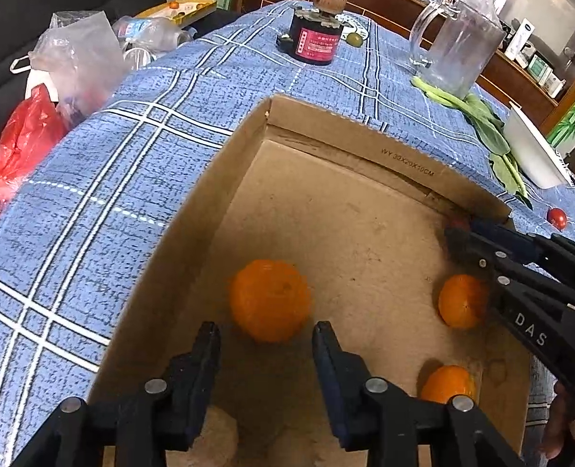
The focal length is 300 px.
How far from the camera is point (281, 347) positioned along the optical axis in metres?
0.131

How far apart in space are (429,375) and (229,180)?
0.157m

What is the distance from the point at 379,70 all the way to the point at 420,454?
1.304ft

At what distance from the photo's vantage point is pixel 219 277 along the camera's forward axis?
0.468ft

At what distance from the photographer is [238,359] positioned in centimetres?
12.3

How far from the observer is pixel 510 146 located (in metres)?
0.308

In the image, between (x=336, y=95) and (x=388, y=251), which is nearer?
(x=388, y=251)

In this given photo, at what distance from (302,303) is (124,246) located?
0.319 ft

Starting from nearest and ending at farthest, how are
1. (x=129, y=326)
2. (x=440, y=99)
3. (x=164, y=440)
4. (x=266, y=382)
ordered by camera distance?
(x=164, y=440) → (x=129, y=326) → (x=266, y=382) → (x=440, y=99)

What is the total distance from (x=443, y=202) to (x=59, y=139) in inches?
23.97

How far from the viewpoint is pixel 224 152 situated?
138 mm

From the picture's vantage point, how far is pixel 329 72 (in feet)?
0.922

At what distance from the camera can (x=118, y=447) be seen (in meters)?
0.044

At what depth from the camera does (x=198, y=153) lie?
0.181 m

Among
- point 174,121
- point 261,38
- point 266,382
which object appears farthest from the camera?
point 261,38

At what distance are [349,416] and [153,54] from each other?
2.858ft

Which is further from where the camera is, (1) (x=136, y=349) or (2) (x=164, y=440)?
(1) (x=136, y=349)

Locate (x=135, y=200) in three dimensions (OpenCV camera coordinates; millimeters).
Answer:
(-87, -20, 152)

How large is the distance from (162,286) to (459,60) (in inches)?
16.62

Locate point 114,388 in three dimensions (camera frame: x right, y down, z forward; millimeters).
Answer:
(-64, 57, 84)

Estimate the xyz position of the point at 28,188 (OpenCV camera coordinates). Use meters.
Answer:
(-0.163, -0.032, 0.131)

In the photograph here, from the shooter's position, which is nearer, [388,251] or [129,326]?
[129,326]

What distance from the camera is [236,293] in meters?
0.109
